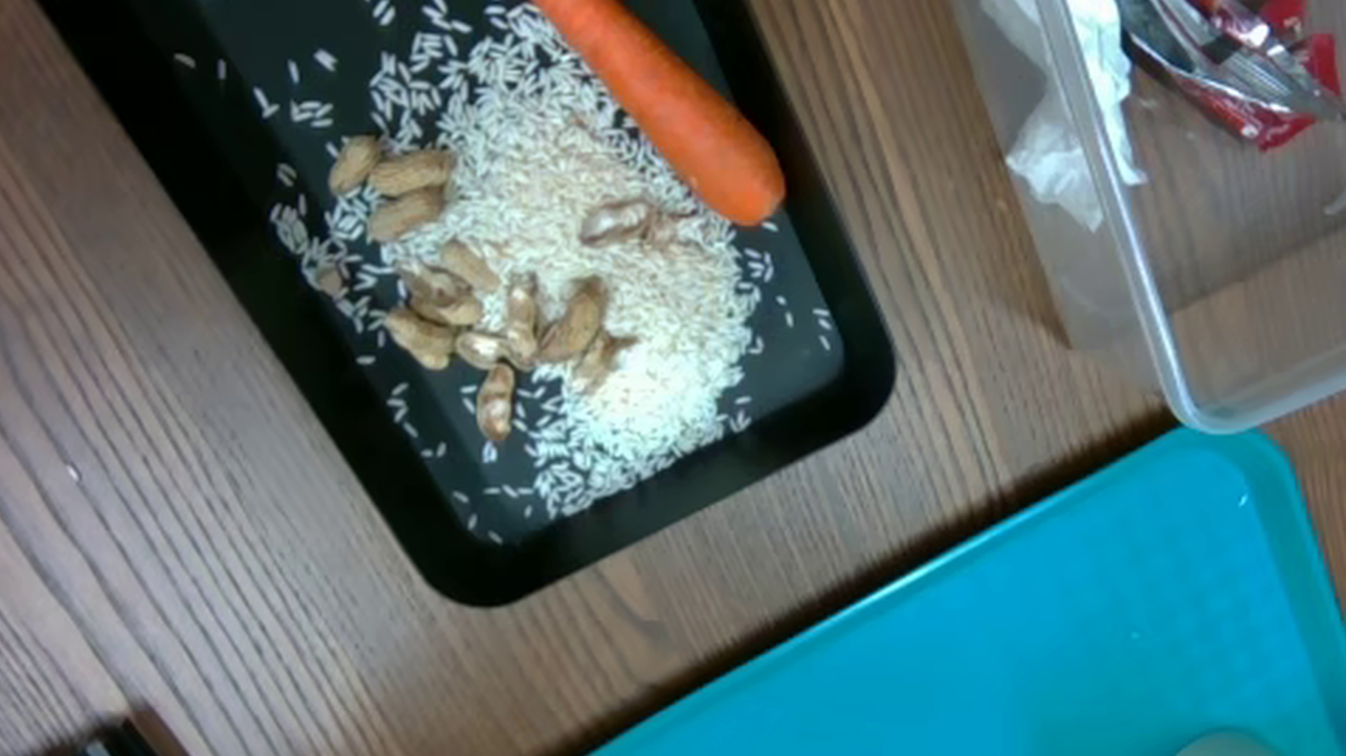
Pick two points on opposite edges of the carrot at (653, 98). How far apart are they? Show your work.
Real size: about 2.4 cm
Endpoints: (633, 116), (689, 68)
Size in the image = sqrt((689 - 633)^2 + (116 - 68)^2) = 74 px
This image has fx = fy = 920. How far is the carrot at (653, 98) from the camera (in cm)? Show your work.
Depth = focal length * real size / size in the image = 920 * 2.4 / 74 = 29.8 cm
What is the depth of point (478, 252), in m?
0.325
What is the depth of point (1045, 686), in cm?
42.6
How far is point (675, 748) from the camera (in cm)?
40.1
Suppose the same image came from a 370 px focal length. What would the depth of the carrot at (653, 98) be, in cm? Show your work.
Depth = focal length * real size / size in the image = 370 * 2.4 / 74 = 12.0 cm
